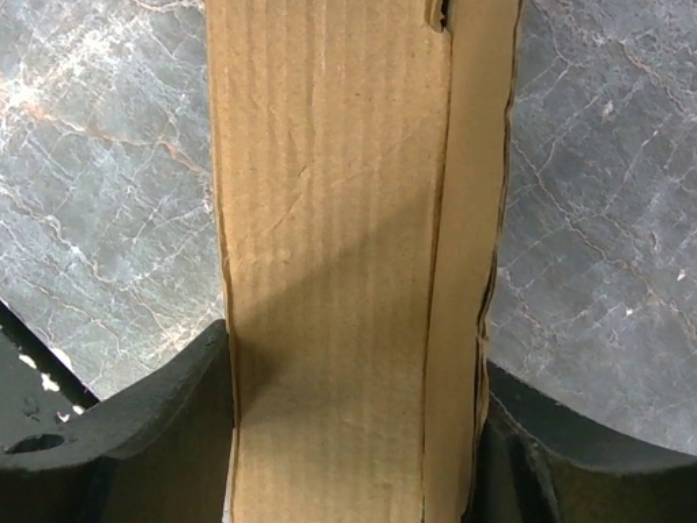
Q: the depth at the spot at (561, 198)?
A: 220 millimeters
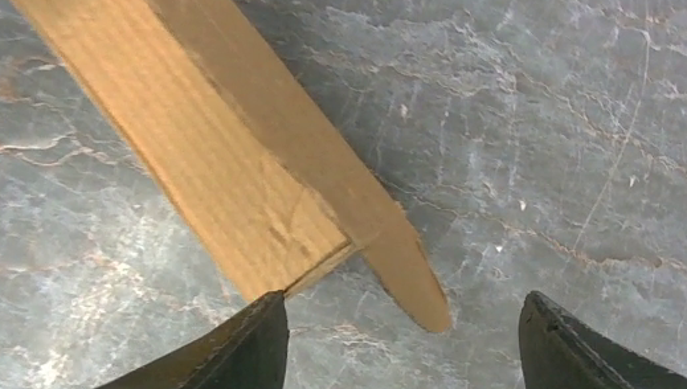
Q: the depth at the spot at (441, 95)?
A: 275 millimeters
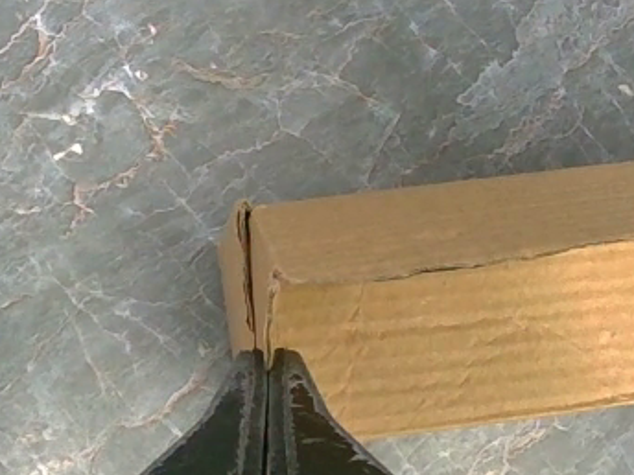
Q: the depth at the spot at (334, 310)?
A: 160 millimeters
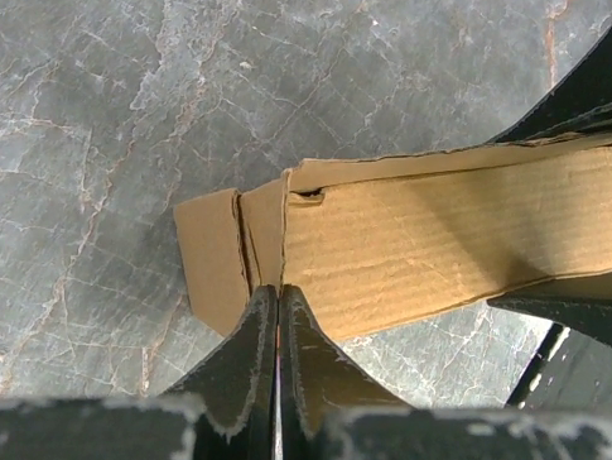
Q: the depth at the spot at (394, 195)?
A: 175 millimeters
